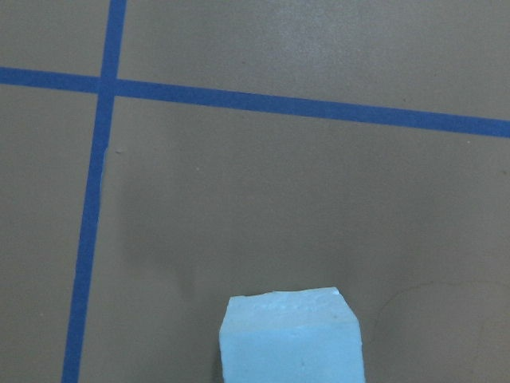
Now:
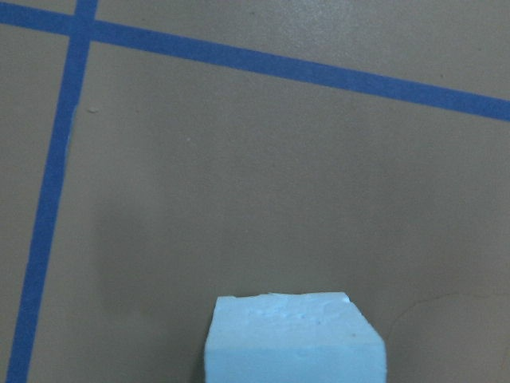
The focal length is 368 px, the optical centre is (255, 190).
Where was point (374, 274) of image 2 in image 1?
[361, 270]
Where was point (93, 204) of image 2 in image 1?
[124, 227]
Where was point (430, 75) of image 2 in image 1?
[394, 100]
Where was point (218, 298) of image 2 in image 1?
[231, 297]
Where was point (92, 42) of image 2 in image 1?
[115, 97]
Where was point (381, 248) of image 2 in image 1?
[364, 248]
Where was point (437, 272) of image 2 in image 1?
[414, 265]
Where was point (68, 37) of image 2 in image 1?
[96, 95]
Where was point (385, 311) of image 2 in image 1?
[372, 301]
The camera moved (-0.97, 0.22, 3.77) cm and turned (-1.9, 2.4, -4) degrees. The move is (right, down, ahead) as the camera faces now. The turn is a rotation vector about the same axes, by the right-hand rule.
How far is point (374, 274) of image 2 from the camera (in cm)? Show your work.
Same point in image 1: (361, 270)
Lens distortion: small
Corrected for the turn = (361, 270) rotated by (1.9, -2.4, 4) degrees = (339, 263)
Disparity in x = 339 - 374 = -35 px
Pixels from centre = 339 - 255 = 84 px
Depth = (focal length · move right - pixels from centre · move ahead) / disparity = (368 · (-0.97) - 84 · 3.77) / (-35) = (-356.96 - 316.68) / (-35) = -673.64 / (-35) = 19.2 cm
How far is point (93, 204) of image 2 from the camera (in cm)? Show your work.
Same point in image 1: (124, 227)
Lens distortion: small
Corrected for the turn = (124, 227) rotated by (1.9, -2.4, 4) degrees = (105, 205)
Disparity in x = 105 - 93 = 12 px
Pixels from centre = 105 - 255 = -150 px
Depth = (focal length · move right - pixels from centre · move ahead) / disparity = (368 · (-0.97) - (-150) · 3.77) / 12 = (-356.96 - (-565.5)) / 12 = 208.54 / 12 = 17.4 cm
